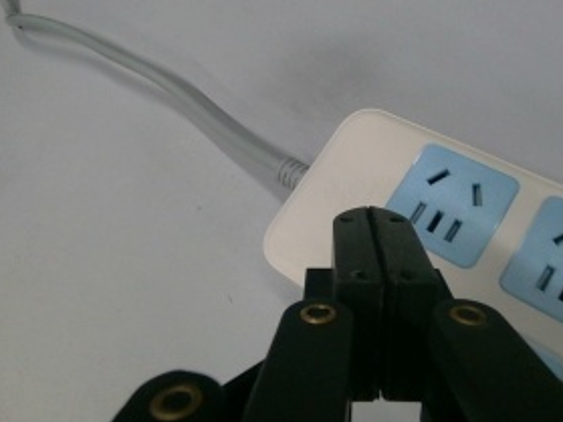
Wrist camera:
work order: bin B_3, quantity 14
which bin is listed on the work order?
the work order lists bin B_3.
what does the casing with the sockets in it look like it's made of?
it looks like it's made of hard plastic.
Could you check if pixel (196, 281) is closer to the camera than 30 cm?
yes
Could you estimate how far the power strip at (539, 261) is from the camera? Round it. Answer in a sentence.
The power strip at (539, 261) is at a depth of 12 cm.
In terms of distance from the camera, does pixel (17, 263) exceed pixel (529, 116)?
yes
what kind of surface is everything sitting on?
a plain, light grey surface
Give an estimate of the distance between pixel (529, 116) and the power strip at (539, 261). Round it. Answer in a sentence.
The Euclidean distance from pixel (529, 116) to the power strip at (539, 261) measures 7 cm.
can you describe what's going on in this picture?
a white power strip with light blue socket panels lies on a plain light grey surface, with its grey cord running off to the upper left. a black gripper with brass-colored fittings reaches in from the bottom, with its jaws closed in front of the strip. the strip runs out of view on the right.
